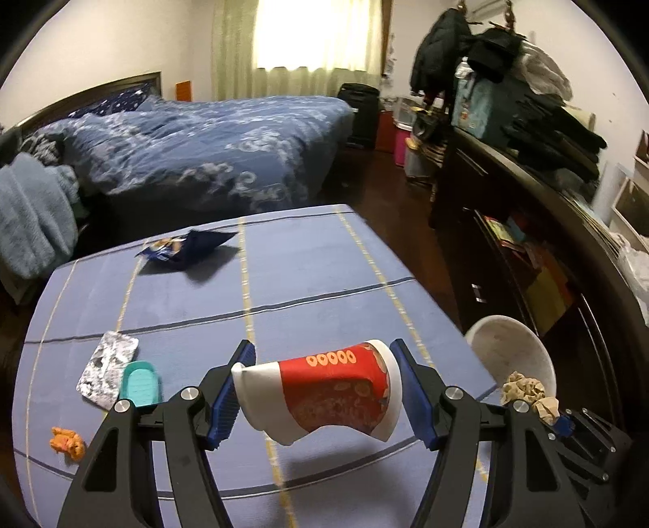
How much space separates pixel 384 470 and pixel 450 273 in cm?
106.3

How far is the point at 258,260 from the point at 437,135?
1.621 metres

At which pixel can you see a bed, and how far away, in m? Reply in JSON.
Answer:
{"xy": [195, 146], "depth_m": 0.471}

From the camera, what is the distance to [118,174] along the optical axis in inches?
17.13

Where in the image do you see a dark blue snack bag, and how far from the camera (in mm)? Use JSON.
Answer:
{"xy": [187, 250], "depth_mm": 262}

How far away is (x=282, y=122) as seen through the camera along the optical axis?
57.0cm

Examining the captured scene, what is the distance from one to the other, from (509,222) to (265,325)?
1001mm

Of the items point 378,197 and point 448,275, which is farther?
point 378,197

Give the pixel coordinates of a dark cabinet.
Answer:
(548,252)

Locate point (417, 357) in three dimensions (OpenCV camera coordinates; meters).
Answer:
(0.093, 0.075, 0.219)

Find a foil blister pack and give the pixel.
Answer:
(108, 368)

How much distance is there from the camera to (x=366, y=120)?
2.181 m

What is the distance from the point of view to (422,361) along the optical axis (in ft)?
0.707

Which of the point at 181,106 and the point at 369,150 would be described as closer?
the point at 181,106

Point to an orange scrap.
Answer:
(67,441)

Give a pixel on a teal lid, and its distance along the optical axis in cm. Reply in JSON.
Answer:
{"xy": [140, 384], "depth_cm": 16.2}

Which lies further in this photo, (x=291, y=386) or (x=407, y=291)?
(x=407, y=291)

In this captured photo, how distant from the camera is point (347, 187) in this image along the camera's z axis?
167.2 cm

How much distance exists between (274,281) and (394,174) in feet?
6.769

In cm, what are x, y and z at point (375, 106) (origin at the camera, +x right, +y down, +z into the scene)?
(58.0, -181.0, 209.8)

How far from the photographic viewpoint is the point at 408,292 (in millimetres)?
280

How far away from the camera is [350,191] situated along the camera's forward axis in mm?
1632

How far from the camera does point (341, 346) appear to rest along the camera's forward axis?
224 mm
